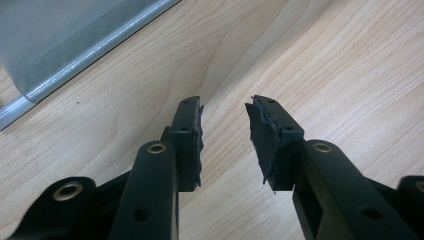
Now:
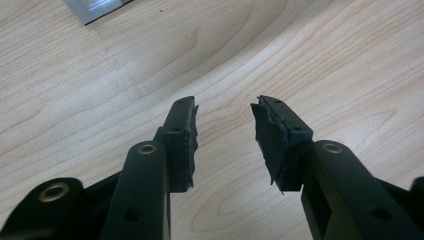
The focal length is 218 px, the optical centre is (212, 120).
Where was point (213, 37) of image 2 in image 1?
[133, 123]
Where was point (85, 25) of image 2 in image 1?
[1, 130]
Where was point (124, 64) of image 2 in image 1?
[45, 167]
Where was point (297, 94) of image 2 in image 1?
[225, 172]
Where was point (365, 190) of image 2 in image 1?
on the gripper
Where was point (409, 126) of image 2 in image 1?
hidden
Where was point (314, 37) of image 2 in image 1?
[238, 106]
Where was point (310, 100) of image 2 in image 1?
[240, 176]
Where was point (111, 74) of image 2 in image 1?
[33, 179]
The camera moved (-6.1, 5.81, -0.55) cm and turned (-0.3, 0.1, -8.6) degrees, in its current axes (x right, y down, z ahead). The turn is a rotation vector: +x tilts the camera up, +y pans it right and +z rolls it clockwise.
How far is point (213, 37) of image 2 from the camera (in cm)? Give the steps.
In image 1: (133, 123)
Lens distortion: small
Corrected for the turn = (133, 123) rotated by (0.3, -0.1, 8.6) degrees = (133, 110)
Parallax in x = 133 - 213 = -80 px
Pixels from centre = 133 - 212 = -79 px
Depth = (focal length * move right - pixels from centre * move ahead) / parallax = (218 * (-6.1) - (-79) * (-0.55)) / (-80) = (-1329.8 - 43.45) / (-80) = -1373.25 / (-80) = 17.2 cm
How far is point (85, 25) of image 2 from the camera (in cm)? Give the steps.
In image 1: (1, 130)
Lens distortion: small
Corrected for the turn = (1, 130) rotated by (0.3, -0.1, 8.6) degrees = (1, 97)
Parallax in x = 1 - 85 = -84 px
Pixels from centre = 1 - 212 = -211 px
Depth = (focal length * move right - pixels from centre * move ahead) / parallax = (218 * (-6.1) - (-211) * (-0.55)) / (-84) = (-1329.8 - 116.05) / (-84) = -1445.85 / (-84) = 17.2 cm
